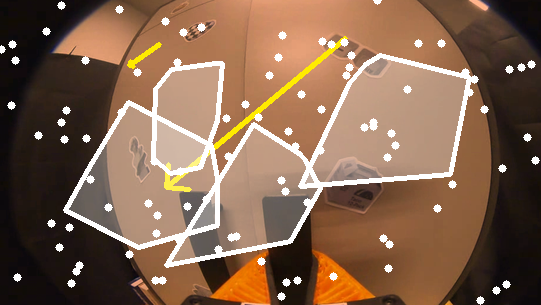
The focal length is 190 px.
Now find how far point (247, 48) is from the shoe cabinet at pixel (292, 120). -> about 3.6 inches
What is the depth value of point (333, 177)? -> about 5.0 inches
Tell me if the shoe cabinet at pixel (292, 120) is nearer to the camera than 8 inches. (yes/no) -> yes
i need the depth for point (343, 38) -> about 5.0 inches
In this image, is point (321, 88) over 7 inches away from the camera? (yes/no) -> no
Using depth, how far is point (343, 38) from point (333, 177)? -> about 5.3 inches
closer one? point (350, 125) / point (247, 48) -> point (350, 125)
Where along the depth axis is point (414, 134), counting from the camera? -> about 4.4 inches
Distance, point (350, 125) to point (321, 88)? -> about 1.5 inches
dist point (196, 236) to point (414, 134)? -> about 7.2 inches
